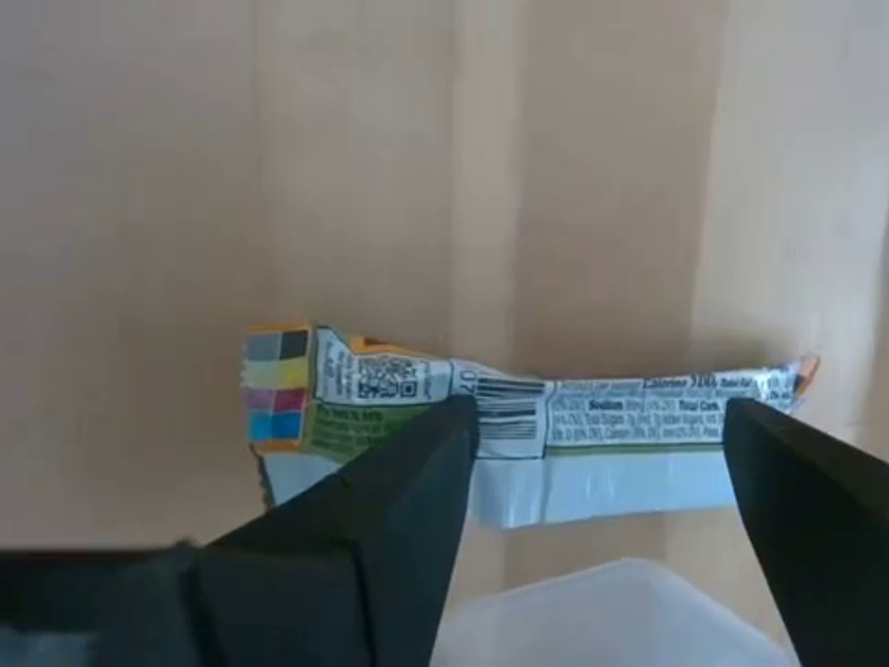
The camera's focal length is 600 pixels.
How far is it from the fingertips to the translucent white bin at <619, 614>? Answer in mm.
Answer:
71
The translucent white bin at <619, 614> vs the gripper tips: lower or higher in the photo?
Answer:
lower
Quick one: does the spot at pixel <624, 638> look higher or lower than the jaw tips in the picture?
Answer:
lower
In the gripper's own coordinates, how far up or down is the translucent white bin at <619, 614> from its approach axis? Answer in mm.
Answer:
66 down
